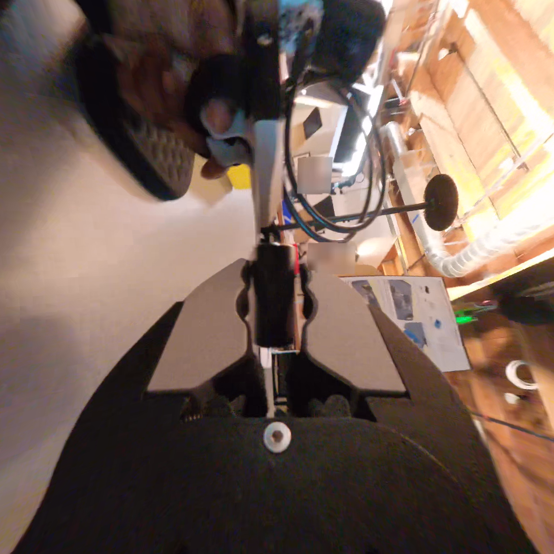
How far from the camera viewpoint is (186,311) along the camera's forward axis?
8.9cm

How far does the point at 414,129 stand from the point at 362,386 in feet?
18.83

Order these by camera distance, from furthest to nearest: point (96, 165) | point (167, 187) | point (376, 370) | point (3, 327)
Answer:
point (167, 187), point (96, 165), point (3, 327), point (376, 370)

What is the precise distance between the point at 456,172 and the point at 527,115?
1232mm

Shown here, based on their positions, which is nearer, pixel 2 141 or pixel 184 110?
pixel 2 141

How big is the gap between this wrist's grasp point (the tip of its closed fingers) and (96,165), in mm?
145

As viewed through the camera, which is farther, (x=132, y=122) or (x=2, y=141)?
(x=132, y=122)

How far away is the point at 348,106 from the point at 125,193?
2.854 ft

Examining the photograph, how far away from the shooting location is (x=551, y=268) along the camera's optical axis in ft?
5.37

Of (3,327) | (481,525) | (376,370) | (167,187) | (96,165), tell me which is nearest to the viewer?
(481,525)

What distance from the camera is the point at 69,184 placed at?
0.466ft

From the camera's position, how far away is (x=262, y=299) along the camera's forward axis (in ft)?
0.38

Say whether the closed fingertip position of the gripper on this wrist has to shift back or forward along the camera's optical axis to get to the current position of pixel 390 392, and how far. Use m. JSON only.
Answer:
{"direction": "back", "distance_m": 0.082}

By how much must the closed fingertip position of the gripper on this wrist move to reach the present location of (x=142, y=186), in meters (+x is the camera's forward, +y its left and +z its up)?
(0.065, 0.121, 0.074)

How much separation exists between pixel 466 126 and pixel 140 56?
478.4 cm

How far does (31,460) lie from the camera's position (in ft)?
0.35

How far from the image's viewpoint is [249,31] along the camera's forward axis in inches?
4.48

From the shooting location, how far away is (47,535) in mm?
40

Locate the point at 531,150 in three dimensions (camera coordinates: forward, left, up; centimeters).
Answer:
(201.7, -220.5, 109.6)

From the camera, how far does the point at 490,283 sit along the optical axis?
1.93 m

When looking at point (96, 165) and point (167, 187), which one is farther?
point (167, 187)

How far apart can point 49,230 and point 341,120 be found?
97.6cm

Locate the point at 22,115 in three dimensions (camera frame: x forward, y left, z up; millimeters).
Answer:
(121, 133, 84)

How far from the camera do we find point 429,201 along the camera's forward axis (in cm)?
177.7

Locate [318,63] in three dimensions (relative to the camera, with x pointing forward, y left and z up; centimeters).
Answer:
(18.1, -3.3, 16.6)

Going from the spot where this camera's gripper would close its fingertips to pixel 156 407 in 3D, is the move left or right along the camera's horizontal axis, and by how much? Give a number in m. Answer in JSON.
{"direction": "left", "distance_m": 0.030}

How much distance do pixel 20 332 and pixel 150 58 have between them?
15.8 cm
